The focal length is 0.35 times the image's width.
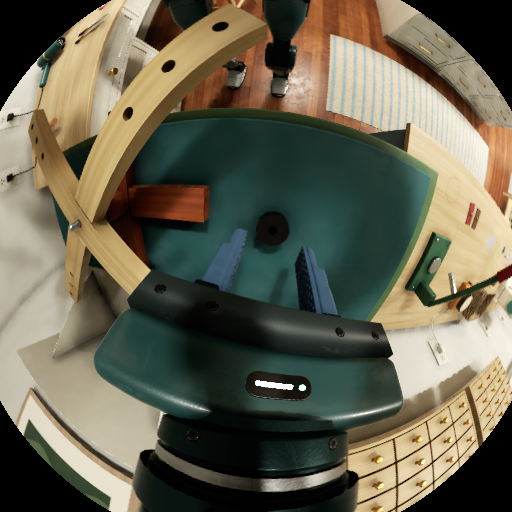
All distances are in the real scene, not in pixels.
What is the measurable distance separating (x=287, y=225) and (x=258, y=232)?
0.097 ft

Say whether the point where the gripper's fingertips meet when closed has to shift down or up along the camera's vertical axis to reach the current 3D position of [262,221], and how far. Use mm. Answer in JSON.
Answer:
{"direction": "up", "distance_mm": 26}

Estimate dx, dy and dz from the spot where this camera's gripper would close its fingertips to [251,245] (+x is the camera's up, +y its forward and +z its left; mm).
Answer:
(5, 53, 19)

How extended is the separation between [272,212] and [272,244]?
0.108 ft

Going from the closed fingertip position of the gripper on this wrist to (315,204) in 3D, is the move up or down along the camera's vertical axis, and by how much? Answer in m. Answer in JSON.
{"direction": "up", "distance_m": 0.047}

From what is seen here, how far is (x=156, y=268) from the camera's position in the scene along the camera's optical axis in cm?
23.8

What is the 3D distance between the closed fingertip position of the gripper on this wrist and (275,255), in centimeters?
5.8

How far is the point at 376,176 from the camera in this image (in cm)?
14.6

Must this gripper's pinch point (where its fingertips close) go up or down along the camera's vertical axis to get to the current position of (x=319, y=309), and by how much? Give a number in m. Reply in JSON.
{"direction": "down", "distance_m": 0.036}

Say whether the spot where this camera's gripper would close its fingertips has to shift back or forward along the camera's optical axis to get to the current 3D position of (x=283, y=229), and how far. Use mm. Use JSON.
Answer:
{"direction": "forward", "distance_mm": 20}

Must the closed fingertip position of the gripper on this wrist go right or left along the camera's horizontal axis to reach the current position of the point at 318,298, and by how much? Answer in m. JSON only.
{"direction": "right", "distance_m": 0.022}

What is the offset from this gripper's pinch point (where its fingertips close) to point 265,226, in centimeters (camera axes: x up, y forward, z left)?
(2.2, 2.0, 0.5)

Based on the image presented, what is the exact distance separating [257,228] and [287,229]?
30 millimetres

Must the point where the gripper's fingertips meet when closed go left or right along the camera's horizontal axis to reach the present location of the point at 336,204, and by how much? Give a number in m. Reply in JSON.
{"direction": "right", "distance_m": 0.072}

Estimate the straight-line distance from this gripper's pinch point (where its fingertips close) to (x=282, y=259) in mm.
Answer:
63

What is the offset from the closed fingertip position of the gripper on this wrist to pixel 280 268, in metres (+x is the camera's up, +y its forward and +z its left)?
(-0.022, 0.066, -0.016)

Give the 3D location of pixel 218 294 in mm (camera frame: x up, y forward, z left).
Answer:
(-14, 64, 14)

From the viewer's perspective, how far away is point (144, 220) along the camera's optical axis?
0.198 meters

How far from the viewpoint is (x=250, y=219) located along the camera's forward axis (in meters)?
0.188

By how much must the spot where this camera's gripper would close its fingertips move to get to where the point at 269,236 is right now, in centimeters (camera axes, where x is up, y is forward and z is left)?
(1.3, 2.5, 0.0)
